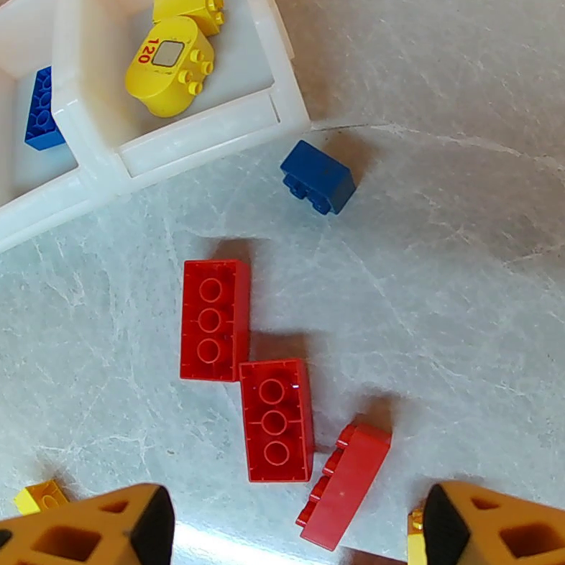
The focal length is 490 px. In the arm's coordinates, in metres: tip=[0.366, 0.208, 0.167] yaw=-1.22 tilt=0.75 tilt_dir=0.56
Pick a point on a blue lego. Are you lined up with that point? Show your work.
Blue lego: at (318, 175)
Spot straight below the gripper: (349, 421)
Gap right in the image: about -0.009 m
Gap up in the image: about 0.124 m
Image right, in the arm's axes = (cos(yaw), sin(yaw)) = (cos(-1.22), sin(-1.22)) = (0.344, -0.939)
Image up, in the arm's axes = (-sin(yaw), cos(yaw)) = (0.939, 0.344)
Move = gap right * image right + gap up * image up = -0.009 * (0.344, -0.939) + 0.124 * (0.939, 0.344) = (0.113, 0.051) m
Goal = tip + move = (0.366, 0.208) + (0.113, 0.051) = (0.479, 0.259) m
Distance to move = sqrt(0.113^2 + 0.051^2) = 0.124 m
Lined up (within 0.02 m)? 0.124 >= 0.02, so no
